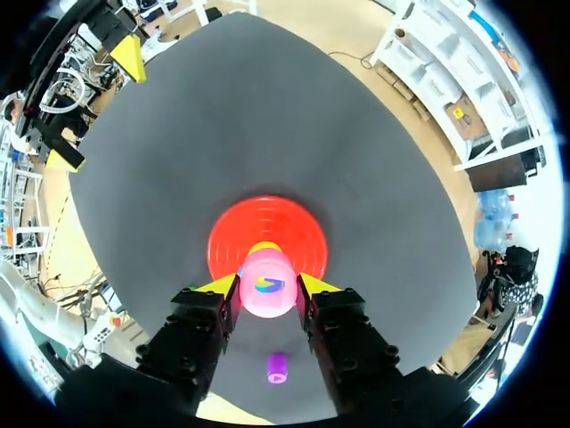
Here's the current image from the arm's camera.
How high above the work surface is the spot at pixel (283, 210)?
Its height is 0.7 in.
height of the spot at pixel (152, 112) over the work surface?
It's 0.0 in up.
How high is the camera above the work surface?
The camera is at 10.5 in.
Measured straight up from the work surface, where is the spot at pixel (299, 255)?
Its height is 0.9 in.
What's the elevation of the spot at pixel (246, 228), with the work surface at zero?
It's 0.8 in up.
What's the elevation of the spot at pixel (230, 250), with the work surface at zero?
Its height is 0.8 in.
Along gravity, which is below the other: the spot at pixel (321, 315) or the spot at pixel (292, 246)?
The spot at pixel (292, 246) is lower.
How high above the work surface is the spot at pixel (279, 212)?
Its height is 0.7 in.
